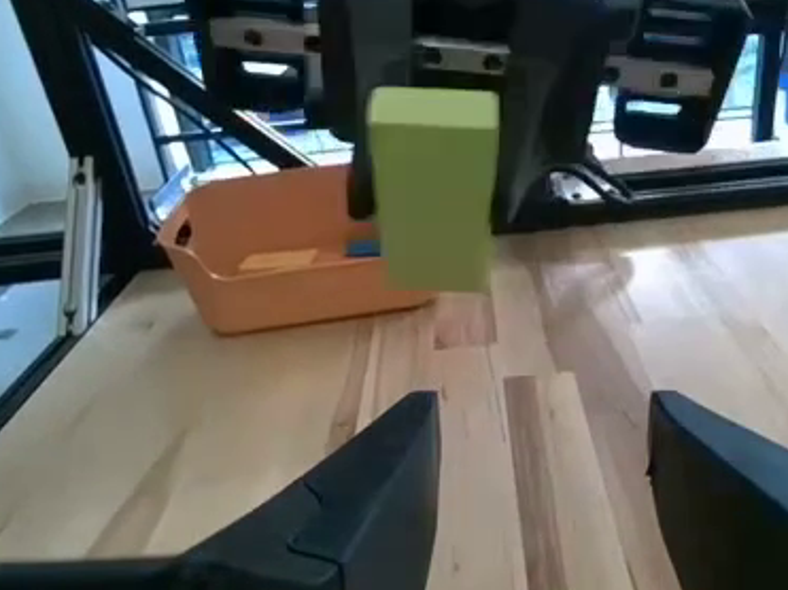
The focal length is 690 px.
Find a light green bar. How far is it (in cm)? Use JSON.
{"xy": [434, 126], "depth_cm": 15.1}
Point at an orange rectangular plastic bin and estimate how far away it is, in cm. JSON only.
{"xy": [241, 217], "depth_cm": 56.6}
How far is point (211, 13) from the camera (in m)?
0.223
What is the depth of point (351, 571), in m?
0.060
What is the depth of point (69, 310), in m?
0.529
